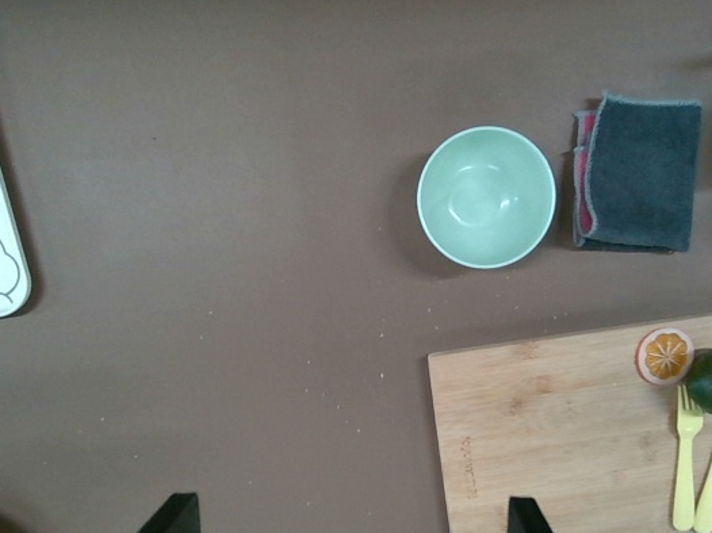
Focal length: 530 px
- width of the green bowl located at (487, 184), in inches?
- My estimate is 4.6 inches.
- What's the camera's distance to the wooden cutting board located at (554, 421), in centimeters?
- The camera is 52.1 centimeters from the wooden cutting board located at (554, 421).
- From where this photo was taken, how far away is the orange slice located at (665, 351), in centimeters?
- It's 50.8 centimeters away.
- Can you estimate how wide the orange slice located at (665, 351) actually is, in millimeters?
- Something like 55 millimeters.
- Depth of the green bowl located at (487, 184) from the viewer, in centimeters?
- It's 47.9 centimeters away.
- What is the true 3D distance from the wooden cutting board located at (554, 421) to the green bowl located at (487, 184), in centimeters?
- ~24.1 centimeters
